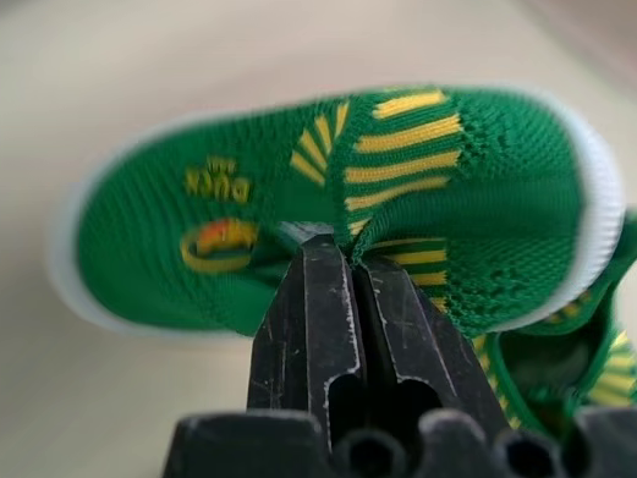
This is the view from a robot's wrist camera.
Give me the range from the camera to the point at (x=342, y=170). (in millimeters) 100 millimeters
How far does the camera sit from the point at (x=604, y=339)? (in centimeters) 14.3 centimeters
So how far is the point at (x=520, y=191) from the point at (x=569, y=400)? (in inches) 2.8 inches
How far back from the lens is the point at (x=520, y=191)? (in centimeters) 9.9 centimeters
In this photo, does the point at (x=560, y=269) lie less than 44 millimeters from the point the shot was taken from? no
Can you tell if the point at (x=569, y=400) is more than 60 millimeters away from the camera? yes
